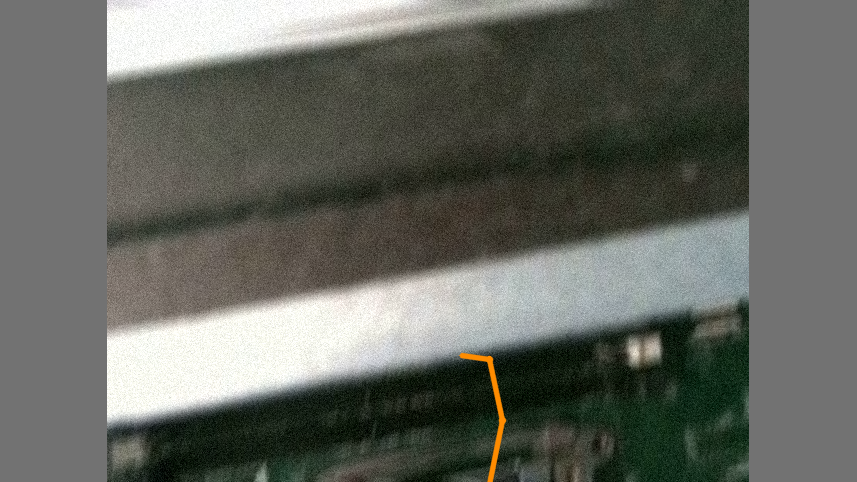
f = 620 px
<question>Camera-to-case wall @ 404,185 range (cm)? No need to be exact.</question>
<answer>4 centimetres</answer>
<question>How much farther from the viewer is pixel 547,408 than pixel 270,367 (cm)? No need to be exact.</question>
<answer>15 centimetres</answer>
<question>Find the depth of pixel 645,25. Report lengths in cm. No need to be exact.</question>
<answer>4 centimetres</answer>
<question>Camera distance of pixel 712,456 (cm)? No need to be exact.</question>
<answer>19 centimetres</answer>
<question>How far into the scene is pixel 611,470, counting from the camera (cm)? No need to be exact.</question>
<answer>18 centimetres</answer>
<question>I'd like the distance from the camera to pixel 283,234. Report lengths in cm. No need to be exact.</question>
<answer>3 centimetres</answer>
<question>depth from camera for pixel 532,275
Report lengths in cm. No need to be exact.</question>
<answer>4 centimetres</answer>
